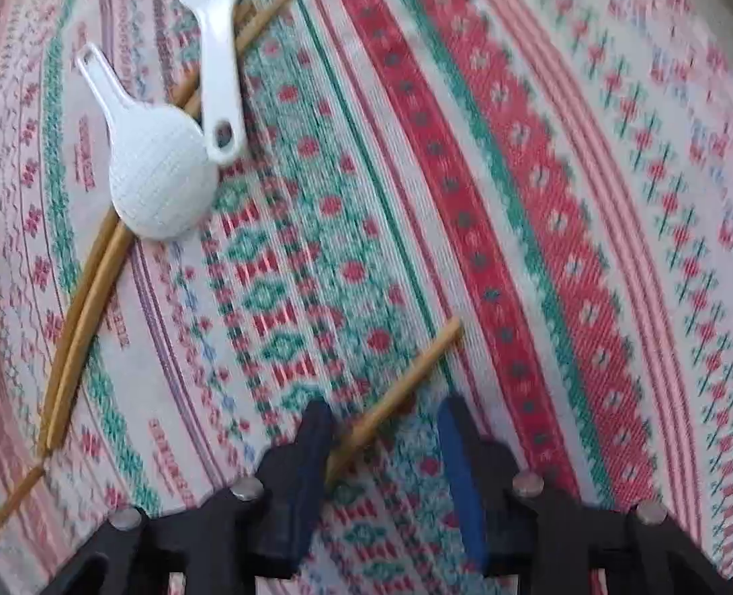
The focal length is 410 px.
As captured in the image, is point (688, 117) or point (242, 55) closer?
point (688, 117)

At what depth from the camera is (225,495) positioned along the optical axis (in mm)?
76

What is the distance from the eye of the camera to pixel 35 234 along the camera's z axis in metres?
0.147

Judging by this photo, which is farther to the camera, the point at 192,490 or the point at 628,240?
the point at 192,490

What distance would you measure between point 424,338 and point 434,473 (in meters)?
0.041

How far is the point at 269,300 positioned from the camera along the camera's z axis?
0.402ft

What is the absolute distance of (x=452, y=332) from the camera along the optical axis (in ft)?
0.366

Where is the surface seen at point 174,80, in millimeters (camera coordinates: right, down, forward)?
(-74, -83, 130)

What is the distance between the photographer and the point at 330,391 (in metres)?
0.120

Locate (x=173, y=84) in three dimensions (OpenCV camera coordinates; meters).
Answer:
(-0.074, -0.081, 0.130)

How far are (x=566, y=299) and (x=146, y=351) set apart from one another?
13.9cm

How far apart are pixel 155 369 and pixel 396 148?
109 millimetres

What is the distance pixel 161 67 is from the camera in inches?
5.17

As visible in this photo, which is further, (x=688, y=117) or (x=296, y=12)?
(x=296, y=12)

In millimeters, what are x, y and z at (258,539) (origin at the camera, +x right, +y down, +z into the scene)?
(-21, 46, 68)

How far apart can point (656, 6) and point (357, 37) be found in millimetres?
112

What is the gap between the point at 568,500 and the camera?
0.070 metres

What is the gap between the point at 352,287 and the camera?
4.64 inches

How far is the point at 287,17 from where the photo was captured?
0.121 metres

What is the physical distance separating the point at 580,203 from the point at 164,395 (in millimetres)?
149

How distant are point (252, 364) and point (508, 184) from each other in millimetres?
93
